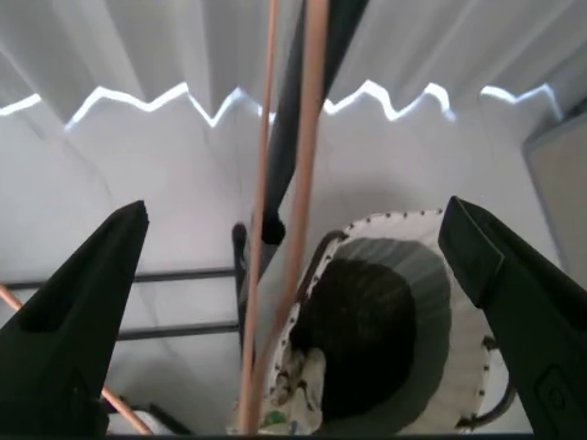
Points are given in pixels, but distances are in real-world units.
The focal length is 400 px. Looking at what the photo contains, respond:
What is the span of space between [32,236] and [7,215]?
9.1 cm

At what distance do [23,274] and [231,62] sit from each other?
77.5 cm

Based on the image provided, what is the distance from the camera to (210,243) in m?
1.075

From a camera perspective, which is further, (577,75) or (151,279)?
(577,75)

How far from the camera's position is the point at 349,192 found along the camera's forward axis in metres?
1.195

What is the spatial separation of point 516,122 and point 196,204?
1101 mm

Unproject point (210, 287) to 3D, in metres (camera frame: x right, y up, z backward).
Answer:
(-0.224, -0.181, -1.038)

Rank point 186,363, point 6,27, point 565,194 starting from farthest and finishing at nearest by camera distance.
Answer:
point 565,194 → point 186,363 → point 6,27

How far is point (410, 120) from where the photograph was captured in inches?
50.80

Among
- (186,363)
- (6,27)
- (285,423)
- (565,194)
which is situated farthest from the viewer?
(565,194)

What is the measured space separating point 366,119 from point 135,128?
0.709 metres

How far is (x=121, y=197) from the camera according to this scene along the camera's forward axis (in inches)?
41.88

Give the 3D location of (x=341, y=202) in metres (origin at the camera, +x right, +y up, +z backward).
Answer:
(0.139, 0.054, -1.183)

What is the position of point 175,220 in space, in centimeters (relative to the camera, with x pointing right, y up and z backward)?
(-33.3, -0.1, -107.5)

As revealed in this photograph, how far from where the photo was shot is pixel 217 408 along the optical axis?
0.978 meters

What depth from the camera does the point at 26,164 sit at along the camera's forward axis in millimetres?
1036

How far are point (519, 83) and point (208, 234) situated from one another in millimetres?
1113

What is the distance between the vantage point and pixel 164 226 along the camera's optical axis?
1065mm

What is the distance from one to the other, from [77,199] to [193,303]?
43.6 cm

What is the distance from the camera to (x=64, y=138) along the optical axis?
3.514ft

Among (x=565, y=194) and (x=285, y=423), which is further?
(x=565, y=194)

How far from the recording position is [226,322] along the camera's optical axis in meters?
1.022

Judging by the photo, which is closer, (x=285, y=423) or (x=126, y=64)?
(x=285, y=423)
